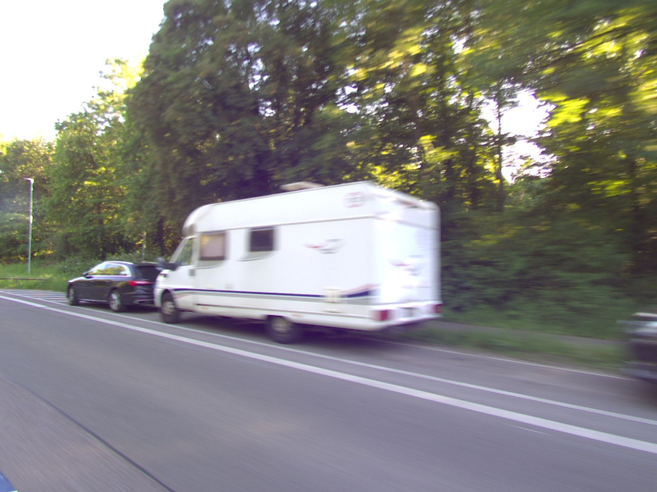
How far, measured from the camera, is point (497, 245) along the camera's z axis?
1234cm

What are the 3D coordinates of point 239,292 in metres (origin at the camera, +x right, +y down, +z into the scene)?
(-1.72, 0.87, 8.13)

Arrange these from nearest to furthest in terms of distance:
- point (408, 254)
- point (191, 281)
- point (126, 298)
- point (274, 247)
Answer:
point (408, 254) < point (274, 247) < point (191, 281) < point (126, 298)

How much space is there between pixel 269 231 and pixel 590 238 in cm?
935

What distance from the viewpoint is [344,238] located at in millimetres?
6729

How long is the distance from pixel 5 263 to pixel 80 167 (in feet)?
71.9

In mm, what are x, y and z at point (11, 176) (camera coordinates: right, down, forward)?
(-34850, -7451, 45114)

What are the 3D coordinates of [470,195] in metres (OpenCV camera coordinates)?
(4.78, -1.65, 14.55)

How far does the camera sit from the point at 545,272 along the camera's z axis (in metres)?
11.7

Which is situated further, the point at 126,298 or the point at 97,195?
the point at 97,195

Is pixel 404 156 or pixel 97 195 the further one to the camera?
pixel 97 195

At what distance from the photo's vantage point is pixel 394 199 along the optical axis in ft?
22.4

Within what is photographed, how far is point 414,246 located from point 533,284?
703 cm

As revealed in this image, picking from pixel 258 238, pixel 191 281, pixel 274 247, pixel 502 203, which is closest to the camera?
pixel 274 247

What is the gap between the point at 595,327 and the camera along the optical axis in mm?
9679

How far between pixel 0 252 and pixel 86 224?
72.3ft

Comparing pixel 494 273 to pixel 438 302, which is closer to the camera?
pixel 438 302

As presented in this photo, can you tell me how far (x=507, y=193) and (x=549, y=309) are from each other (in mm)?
4742

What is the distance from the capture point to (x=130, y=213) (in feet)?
87.4

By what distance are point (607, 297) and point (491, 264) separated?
3.16 m

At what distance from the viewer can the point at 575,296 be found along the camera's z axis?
34.7 feet

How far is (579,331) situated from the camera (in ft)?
32.1

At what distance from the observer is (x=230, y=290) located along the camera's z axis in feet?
27.2
